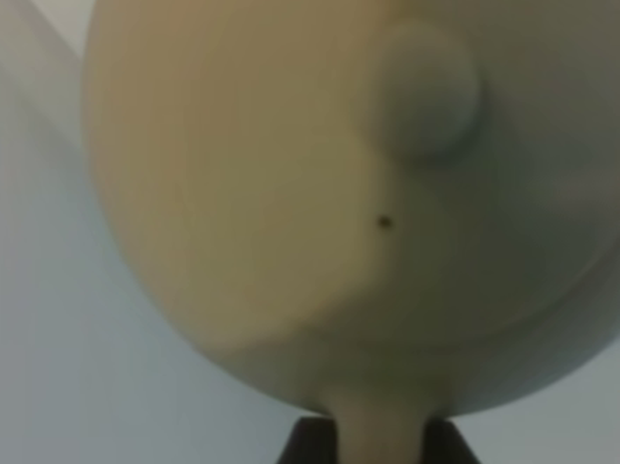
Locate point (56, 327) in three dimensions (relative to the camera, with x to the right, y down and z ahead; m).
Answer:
(-0.096, 0.036, 0.329)

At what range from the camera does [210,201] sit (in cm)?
10.8

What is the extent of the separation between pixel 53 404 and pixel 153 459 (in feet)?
0.140

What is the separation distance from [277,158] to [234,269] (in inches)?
0.62

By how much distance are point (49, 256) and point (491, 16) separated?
26.3cm

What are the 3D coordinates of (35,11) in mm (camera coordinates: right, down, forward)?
(-105, -85, 336)

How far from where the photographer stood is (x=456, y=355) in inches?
4.27

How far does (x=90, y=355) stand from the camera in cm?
32.9

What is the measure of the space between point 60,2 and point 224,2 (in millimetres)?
245

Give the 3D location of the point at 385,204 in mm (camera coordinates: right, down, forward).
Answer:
(9, -3, 103)

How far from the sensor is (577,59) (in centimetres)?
10.1

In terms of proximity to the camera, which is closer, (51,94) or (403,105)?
(403,105)

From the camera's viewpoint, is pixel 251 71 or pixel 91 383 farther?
pixel 91 383

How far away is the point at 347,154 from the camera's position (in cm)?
10.2

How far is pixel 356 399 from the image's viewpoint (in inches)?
4.30

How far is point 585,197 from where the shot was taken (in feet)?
0.342

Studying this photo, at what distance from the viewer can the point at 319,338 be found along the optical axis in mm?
109

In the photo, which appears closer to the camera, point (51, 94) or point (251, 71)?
point (251, 71)

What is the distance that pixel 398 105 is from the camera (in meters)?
0.100

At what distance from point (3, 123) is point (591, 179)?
280mm

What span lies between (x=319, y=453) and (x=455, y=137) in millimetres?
43
